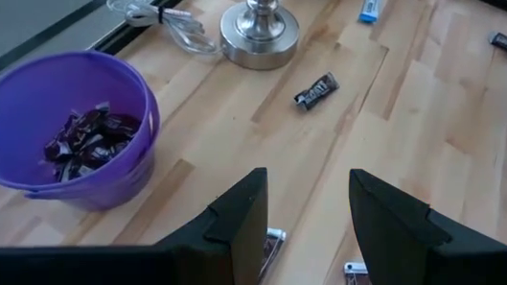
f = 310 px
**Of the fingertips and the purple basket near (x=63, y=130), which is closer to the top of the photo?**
The purple basket near (x=63, y=130)

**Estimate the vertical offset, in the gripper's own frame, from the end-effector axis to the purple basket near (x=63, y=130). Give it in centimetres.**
Down by 7 cm

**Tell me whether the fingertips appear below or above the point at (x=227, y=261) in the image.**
Above

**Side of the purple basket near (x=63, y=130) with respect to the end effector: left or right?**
Left

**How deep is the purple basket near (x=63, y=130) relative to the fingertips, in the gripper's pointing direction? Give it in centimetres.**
23 cm

